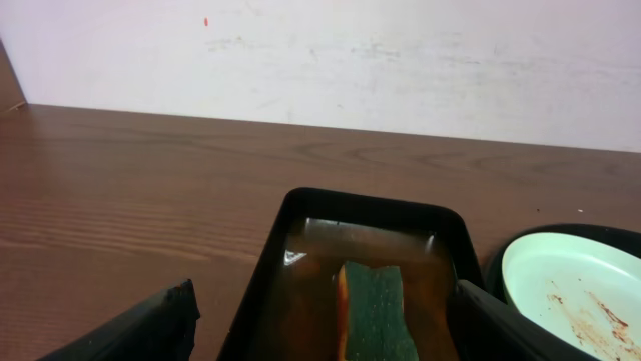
Looking down the gripper's axis, how far ahead of the tips is the close white plate at (x=571, y=276) (cm)? Reply in plain English. Answer: Moving straight along its axis, the tool tip reaches the level of the close white plate at (x=571, y=276) after 17.8 centimeters.
Estimate how far the close white plate at (x=571, y=276) sits to the left or right of the gripper tips. [cm] Reply in plain English. Answer: The sideways correction needed to align the end effector with the close white plate at (x=571, y=276) is 24.8 centimeters right.
